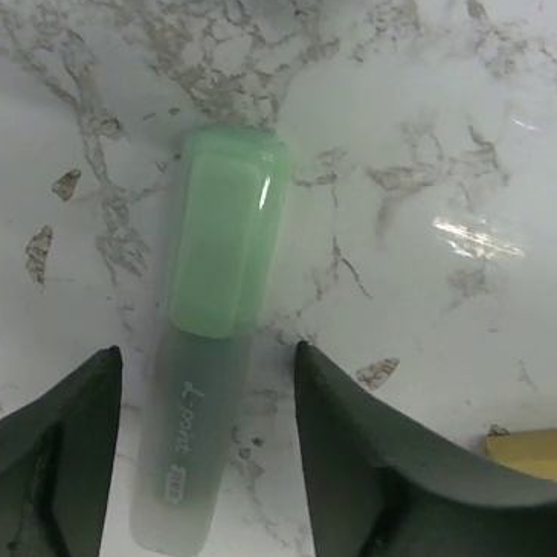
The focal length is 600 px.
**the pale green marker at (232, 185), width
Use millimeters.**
22 millimeters

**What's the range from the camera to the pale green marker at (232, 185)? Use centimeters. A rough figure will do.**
13 centimeters

